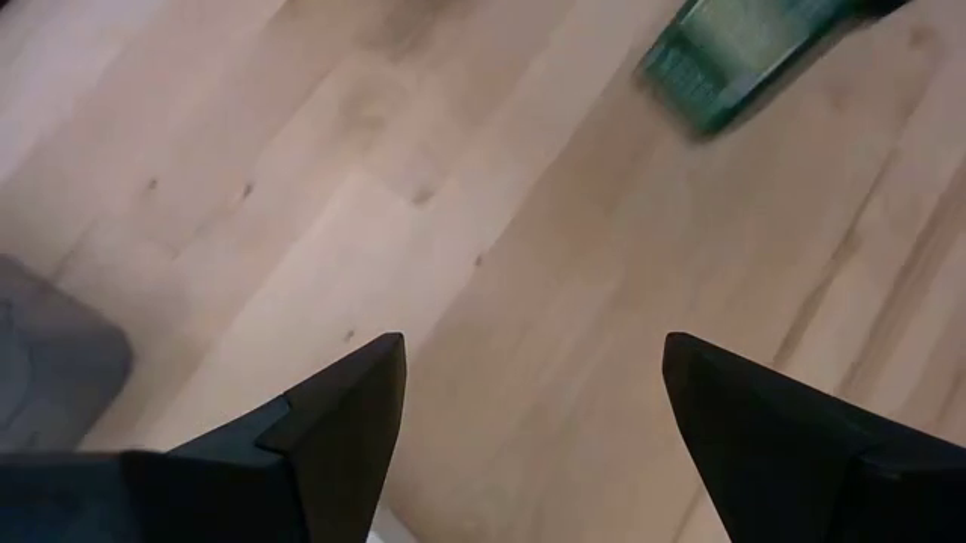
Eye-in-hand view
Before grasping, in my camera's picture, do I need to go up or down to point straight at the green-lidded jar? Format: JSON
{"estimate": "up"}
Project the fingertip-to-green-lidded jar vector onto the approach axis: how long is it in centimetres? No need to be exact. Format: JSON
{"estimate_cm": 21}
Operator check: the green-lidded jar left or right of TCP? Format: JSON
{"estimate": "right"}
